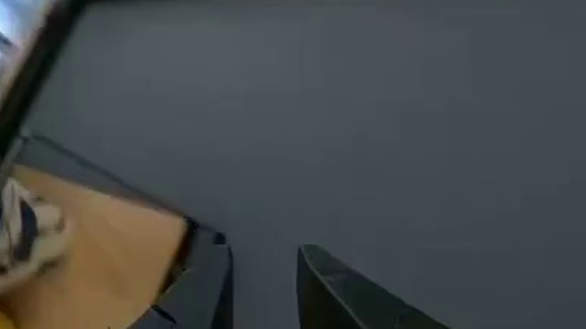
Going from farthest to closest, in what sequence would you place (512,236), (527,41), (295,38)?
(295,38) → (527,41) → (512,236)

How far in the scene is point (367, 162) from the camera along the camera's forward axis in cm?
36.4

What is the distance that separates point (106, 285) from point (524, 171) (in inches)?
12.44

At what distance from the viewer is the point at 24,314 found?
0.43m

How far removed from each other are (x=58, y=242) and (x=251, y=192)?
0.20m

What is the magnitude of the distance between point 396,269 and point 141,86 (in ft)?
1.36

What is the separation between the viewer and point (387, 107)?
376 mm

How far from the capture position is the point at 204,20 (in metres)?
0.58

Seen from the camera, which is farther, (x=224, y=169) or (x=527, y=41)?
(x=224, y=169)

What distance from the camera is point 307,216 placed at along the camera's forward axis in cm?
37.0

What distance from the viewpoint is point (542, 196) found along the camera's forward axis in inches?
11.44

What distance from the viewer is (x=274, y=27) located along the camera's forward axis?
0.50 m

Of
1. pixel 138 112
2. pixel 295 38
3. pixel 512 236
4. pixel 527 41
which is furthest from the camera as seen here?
pixel 138 112

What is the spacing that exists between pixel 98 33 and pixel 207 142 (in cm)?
39.8

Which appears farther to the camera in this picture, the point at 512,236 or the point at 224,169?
the point at 224,169

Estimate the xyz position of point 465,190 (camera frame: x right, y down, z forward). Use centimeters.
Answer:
(10.4, 1.7, 31.5)

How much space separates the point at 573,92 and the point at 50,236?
1.386 ft

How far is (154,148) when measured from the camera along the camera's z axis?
521 mm

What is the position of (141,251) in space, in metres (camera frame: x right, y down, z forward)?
(-0.123, 0.070, 0.385)

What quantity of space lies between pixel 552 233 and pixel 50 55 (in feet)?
2.64

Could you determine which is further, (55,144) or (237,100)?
(55,144)

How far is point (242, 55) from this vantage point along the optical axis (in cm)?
50.6

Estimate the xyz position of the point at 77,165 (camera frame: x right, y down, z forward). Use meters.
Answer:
(-0.277, 0.000, 0.605)
